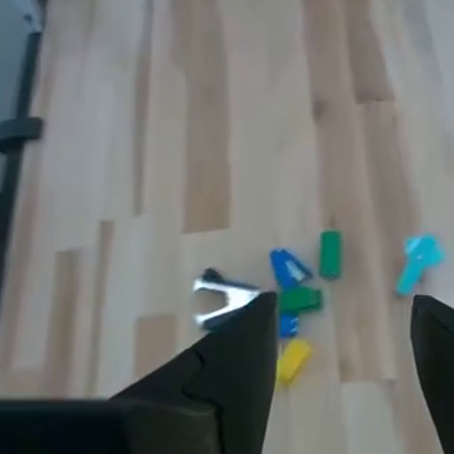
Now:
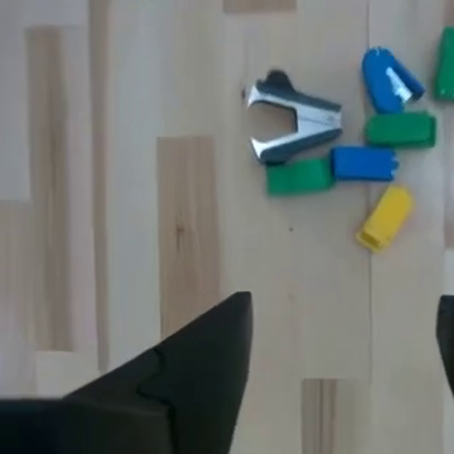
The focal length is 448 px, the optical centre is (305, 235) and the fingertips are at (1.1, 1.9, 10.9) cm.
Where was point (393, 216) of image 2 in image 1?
[294, 360]
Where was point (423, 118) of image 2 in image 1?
[308, 291]
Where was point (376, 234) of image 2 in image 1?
[286, 374]
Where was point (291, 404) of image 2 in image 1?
out of view
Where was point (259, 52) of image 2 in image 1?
[203, 256]
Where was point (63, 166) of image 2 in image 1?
[70, 341]
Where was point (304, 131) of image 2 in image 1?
[232, 306]
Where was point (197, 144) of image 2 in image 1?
[162, 320]
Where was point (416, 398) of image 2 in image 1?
out of view
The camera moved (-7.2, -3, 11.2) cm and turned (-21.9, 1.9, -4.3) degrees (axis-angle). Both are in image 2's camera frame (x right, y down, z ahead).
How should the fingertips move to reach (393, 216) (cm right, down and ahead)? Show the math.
Match in image 1: (294, 360)
Lens distortion: small
Corrected for the turn = (294, 360) rotated by (21.9, -1.9, 4.3) degrees = (277, 184)
Parallax in x = 277 - 393 = -116 px
Pixels from centre = 277 - 305 = -28 px
Depth = (focal length · move right - pixels from centre · move ahead) / parallax = (448 · (-7.2) - (-28) · 11.2) / (-116) = (-3225.6 - (-313.6)) / (-116) = -2912 / (-116) = 25.1 cm
Right of the camera = (x - centre x) · depth / focal length = (393 - 305) · 25.1 / 448 = 4.9 cm
Down from the camera = (y - centre y) · depth / focal length = (216 - 235) · 25.1 / 448 = -1.1 cm
From the fingertips = (right, down, depth) - fingertips = (4.9, -1.1, 25.1) - (1.1, 1.9, 10.9) = (3.8, -3.0, 14.2) cm
Between the fingers? no
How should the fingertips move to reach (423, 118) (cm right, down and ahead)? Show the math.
Match in image 1: (308, 291)
Lens distortion: small
Corrected for the turn = (308, 291) rotated by (21.9, -1.9, 4.3) degrees = (295, 116)
Parallax in x = 295 - 423 = -128 px
Pixels from centre = 295 - 305 = -10 px
Depth = (focal length · move right - pixels from centre · move ahead) / parallax = (448 · (-7.2) - (-10) · 11.2) / (-128) = (-3225.6 - (-112)) / (-128) = -3113.6 / (-128) = 24.3 cm
Right of the camera = (x - centre x) · depth / focal length = (423 - 305) · 24.3 / 448 = 6.4 cm
Down from the camera = (y - centre y) · depth / focal length = (118 - 235) · 24.3 / 448 = -6.3 cm
From the fingertips = (right, down, depth) - fingertips = (6.4, -6.3, 24.3) - (1.1, 1.9, 10.9) = (5.3, -8.2, 13.4) cm
Between the fingers? no
